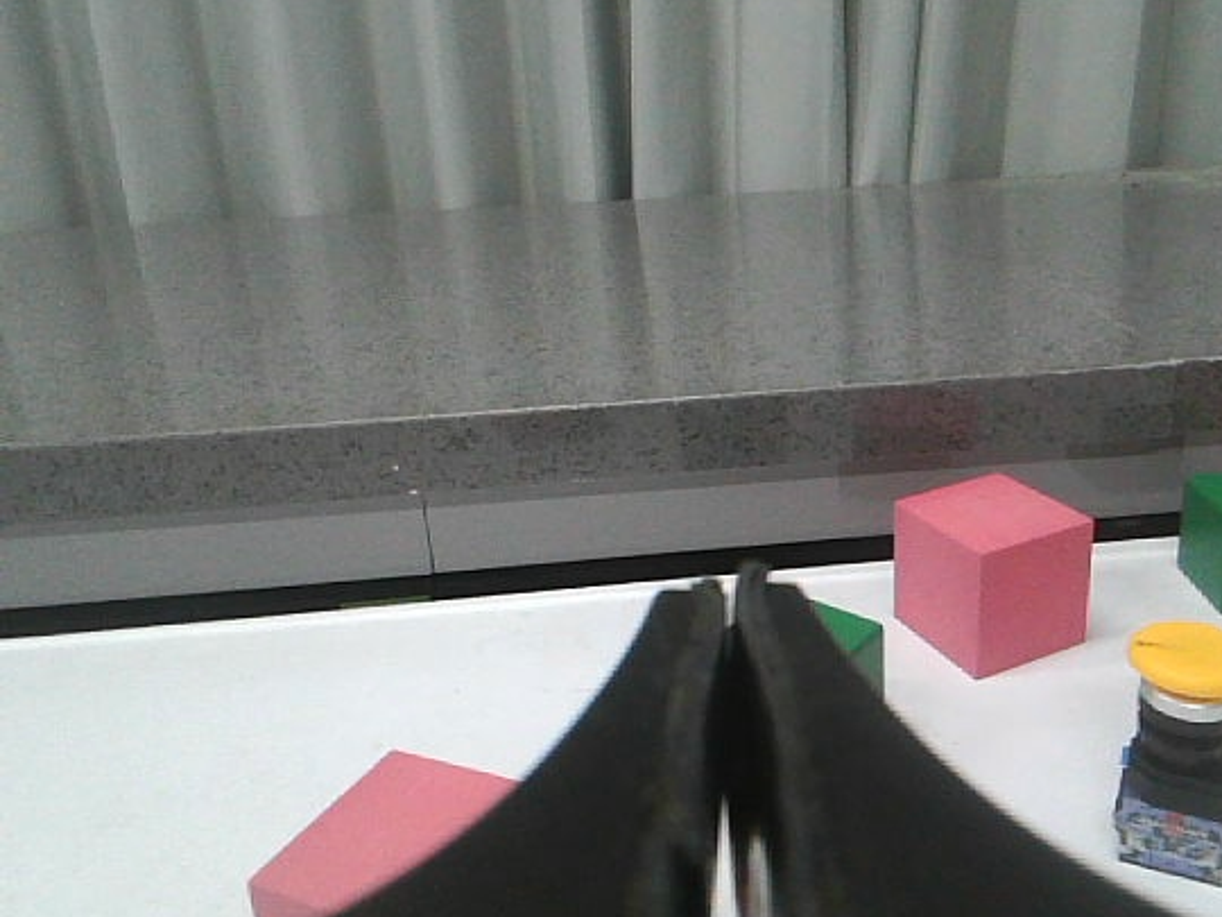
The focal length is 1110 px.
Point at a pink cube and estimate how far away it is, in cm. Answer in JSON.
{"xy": [992, 553], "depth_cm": 45.0}
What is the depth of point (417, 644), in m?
0.52
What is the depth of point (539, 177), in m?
1.14
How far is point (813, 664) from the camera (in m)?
0.10
